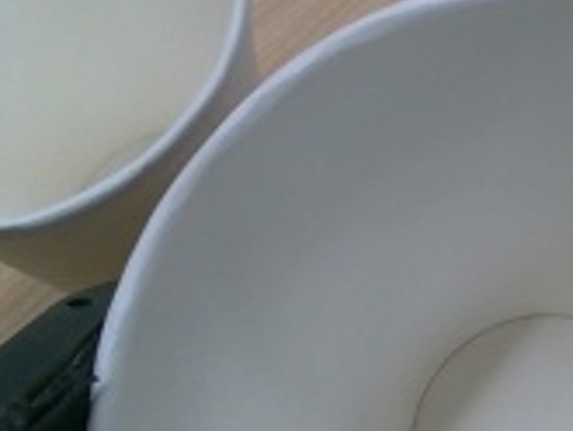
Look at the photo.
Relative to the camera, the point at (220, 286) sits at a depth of 8.3 centimetres.
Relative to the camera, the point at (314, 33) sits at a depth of 21.9 centimetres.
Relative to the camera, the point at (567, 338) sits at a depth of 12.2 centimetres.
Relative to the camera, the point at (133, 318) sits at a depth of 7.5 centimetres.
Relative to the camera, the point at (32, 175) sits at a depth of 19.0 centimetres.
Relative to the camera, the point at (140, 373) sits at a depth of 7.6 centimetres.
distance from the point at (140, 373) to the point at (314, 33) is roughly 15.9 centimetres
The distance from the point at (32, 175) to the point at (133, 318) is 12.4 centimetres.
